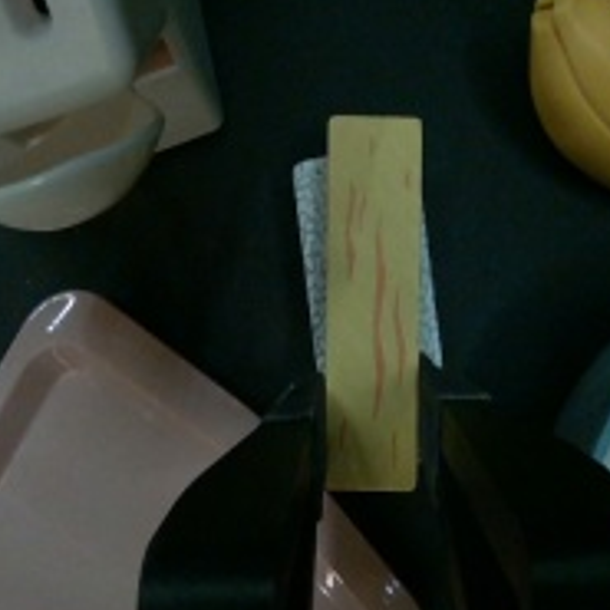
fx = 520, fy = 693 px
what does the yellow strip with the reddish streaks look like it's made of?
It looks like wood, or something printed to look like wood grain.
What's the extra depth of the surface at (387,150) beyond the surface at (54,77)? Use a full sentence.
Relative to the surface at (54,77), the surface at (387,150) is further back by 6.1cm.
Next, the distance between the pink tray at (107,555) and the spot at (37,47). Use a full sentence.
As the crow flies, the pink tray at (107,555) to the spot at (37,47) is 12.7cm.
Which is the more faraway one, the spot at (37,47) or the pink tray at (107,555)? Use a full sentence.
Of the pair the spot at (37,47) and the pink tray at (107,555), the one farther out is the pink tray.
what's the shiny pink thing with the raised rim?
a tray
What's the spatial distance between the spot at (370,285) and the surface at (387,150)? Use a full sentence.
The actual distance between the spot at (370,285) and the surface at (387,150) is close to 2.6cm.
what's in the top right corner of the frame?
a rounded yellow object, only partly in view
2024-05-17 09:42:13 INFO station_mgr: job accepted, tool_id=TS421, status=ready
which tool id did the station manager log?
The logged tool id is TS421.
